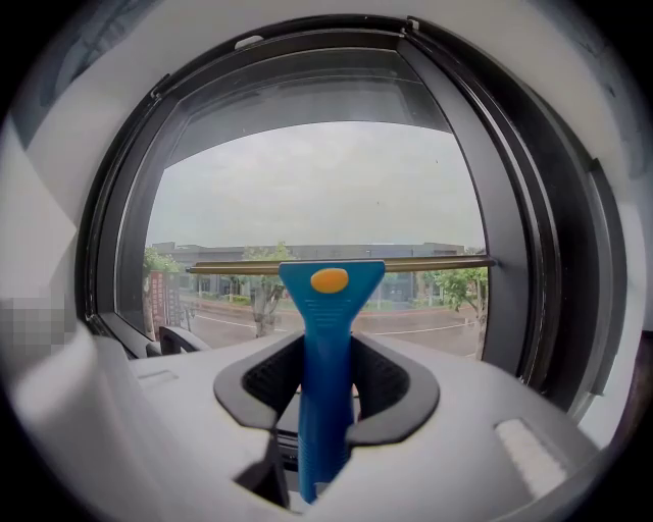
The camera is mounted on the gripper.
Question: Could you estimate how far the point at <364, 278> is from the camera? (Unit: inches) A rough figure will do. Just the number.
Answer: 4

Question: Distance of the point at <313, 338> relative to the blue plastic squeegee at <332, 307>? (Unit: inches) A rough figure will do. Just the number.
Answer: 1

Question: camera distance: the blue plastic squeegee at <332, 307> less than the point at <420, 269>?
Answer: Yep.

Question: What's the camera's distance to the point at <300, 337>? (Unit: inches) A rough figure will do. Just the number.
Answer: 4

Question: Estimate how far from the lens the point at <352, 334> is. (Unit: inches) A rough figure will do. Just the number.
Answer: 4

Question: Given the point at <313, 338> and the point at <417, 363>, return the one closer to the camera.
Answer: point at <417, 363>

Question: How far away does the point at <343, 362> sit from the point where this was shot? (Unit: inches) A rough figure will do. Just the number.
Answer: 3

